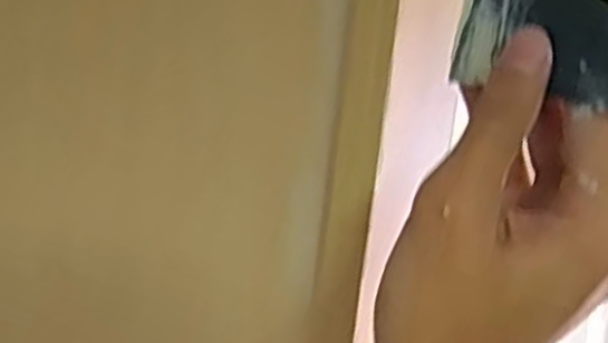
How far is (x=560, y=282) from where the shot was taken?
0.799 ft

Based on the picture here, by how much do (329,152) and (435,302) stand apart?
126 millimetres

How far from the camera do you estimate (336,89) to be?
356 mm

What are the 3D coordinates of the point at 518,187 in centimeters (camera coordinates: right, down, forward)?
(7.7, 0.5, 29.1)

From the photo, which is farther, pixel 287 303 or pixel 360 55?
pixel 287 303

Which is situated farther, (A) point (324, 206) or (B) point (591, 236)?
(A) point (324, 206)

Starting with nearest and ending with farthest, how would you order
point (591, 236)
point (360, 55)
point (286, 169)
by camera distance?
point (591, 236), point (360, 55), point (286, 169)

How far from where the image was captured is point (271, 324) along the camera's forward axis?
0.393 meters

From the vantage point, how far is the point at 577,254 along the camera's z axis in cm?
24.0

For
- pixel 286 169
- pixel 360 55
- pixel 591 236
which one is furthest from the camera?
pixel 286 169

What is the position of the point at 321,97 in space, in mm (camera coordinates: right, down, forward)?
(8, -32, 364)

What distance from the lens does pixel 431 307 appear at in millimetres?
247

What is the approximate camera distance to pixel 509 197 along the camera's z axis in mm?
290

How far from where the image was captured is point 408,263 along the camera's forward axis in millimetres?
253

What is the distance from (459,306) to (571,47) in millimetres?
87

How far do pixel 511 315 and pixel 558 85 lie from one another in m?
0.074

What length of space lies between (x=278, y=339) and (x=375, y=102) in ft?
0.418

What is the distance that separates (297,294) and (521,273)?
15.6 cm

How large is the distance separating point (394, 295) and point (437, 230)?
1.01 inches

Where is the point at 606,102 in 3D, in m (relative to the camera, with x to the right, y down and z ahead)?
(0.089, -0.021, 0.242)

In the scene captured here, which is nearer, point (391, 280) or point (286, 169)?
point (391, 280)

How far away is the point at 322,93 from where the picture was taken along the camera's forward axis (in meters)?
0.363

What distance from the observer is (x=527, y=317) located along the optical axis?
247 millimetres
